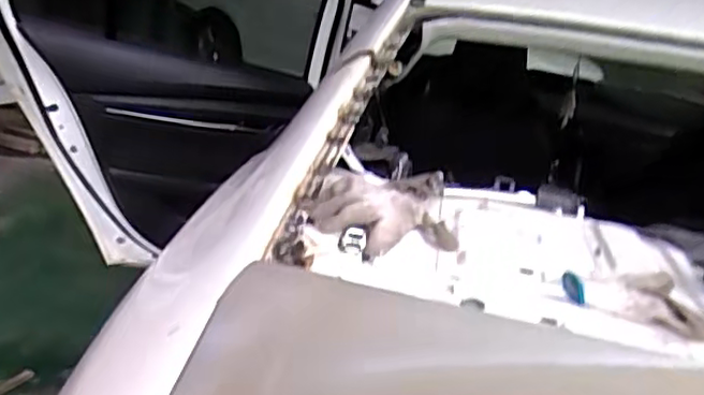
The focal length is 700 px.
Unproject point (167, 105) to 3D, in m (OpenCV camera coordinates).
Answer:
(-0.530, -0.264, 2.031)

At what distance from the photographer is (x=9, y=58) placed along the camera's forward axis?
79.47 inches

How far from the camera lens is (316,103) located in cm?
98.3

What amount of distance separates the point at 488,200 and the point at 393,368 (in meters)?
0.467

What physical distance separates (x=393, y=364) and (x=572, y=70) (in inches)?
88.21

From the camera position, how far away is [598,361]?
0.573m

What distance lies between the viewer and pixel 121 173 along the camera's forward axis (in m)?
2.025

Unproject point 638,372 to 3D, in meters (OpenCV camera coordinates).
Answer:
(0.228, 0.140, 0.563)

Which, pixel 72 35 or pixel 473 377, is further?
pixel 72 35

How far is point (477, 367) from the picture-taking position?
56.1cm

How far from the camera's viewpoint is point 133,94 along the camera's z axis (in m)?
1.994

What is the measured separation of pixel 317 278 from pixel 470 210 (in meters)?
0.333

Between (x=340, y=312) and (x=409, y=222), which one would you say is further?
(x=409, y=222)

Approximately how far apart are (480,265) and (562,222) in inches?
9.30

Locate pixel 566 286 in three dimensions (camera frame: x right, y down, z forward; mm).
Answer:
(225, 93, 740)

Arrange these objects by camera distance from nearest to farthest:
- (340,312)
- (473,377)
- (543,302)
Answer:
(473,377), (340,312), (543,302)

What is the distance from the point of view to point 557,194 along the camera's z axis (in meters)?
1.063

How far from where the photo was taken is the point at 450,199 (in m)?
0.969

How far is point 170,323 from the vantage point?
0.639 m

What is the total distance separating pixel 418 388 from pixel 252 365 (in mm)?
137

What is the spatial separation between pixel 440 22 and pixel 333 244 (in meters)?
0.528

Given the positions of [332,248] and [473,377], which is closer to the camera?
[473,377]

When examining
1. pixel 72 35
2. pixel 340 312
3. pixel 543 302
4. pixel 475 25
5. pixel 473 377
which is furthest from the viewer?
pixel 72 35
